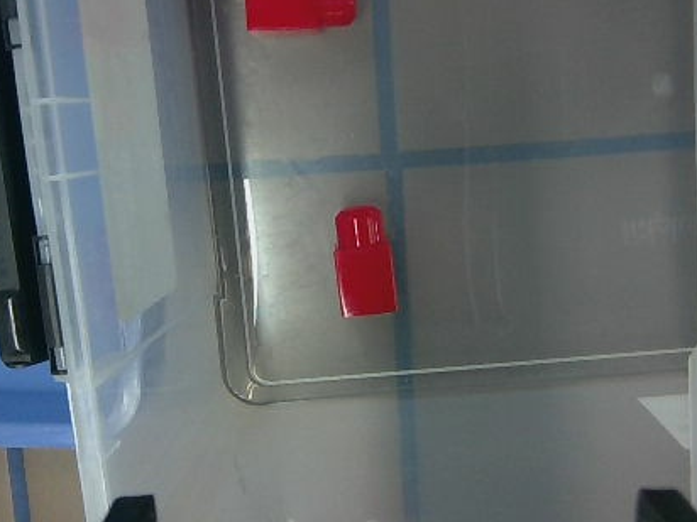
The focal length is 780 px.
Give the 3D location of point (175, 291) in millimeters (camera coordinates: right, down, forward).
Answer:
(-85, 15, 383)

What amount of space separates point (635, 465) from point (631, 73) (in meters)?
0.228

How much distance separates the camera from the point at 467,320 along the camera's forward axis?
458mm

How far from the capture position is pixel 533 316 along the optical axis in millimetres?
457

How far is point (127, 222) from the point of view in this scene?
12.78 inches

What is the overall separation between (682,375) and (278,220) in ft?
0.823

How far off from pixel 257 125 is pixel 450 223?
0.123m

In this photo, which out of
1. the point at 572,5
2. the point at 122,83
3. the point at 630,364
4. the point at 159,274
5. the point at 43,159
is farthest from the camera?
the point at 630,364

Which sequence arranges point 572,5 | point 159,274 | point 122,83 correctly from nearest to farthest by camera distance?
point 122,83 < point 159,274 < point 572,5

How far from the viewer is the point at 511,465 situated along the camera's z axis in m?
0.473

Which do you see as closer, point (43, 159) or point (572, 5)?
point (43, 159)

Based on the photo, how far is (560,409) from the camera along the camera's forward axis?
467 mm

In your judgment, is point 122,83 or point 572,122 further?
point 572,122

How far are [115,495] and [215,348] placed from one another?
15.2 cm

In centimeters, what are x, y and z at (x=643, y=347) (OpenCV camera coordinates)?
(17.0, 5.0, 46.0)

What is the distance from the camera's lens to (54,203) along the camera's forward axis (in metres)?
0.277

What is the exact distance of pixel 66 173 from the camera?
277mm

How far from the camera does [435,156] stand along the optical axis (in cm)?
44.1

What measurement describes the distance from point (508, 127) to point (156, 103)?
0.637 feet

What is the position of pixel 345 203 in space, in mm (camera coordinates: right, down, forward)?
(-2, -33, 446)

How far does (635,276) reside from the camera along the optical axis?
453 mm

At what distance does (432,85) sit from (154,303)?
19.5 centimetres

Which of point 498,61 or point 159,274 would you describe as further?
point 498,61
